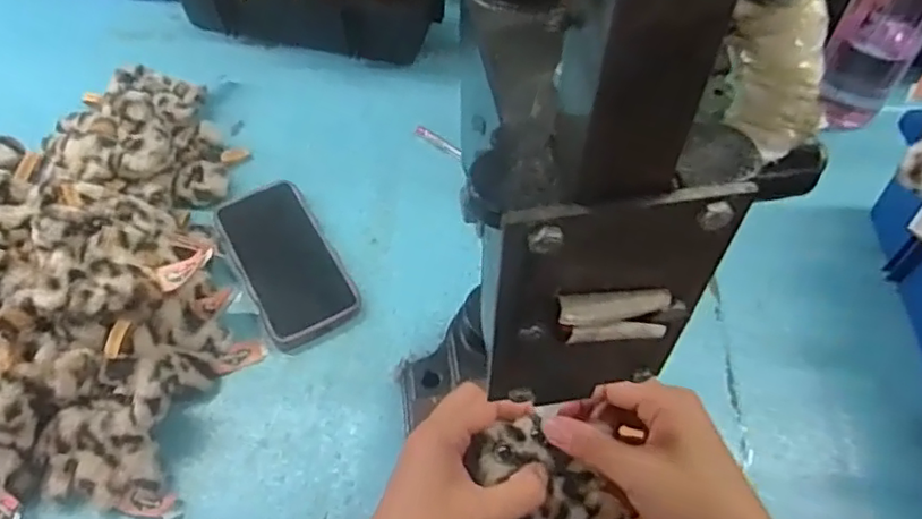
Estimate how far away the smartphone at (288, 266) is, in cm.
60.7
